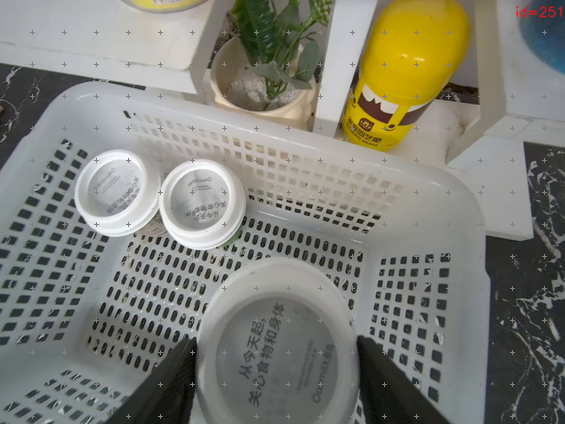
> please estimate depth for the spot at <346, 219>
243 millimeters
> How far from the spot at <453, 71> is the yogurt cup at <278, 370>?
226 millimeters
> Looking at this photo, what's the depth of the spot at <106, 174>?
206 millimeters
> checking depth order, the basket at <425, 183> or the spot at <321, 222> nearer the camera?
the basket at <425, 183>
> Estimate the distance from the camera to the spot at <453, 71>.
185 millimeters
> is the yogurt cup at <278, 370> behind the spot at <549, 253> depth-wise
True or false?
false
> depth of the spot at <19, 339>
193 millimeters
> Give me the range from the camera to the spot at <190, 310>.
243 millimeters
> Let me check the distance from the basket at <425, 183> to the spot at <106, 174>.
263 millimeters
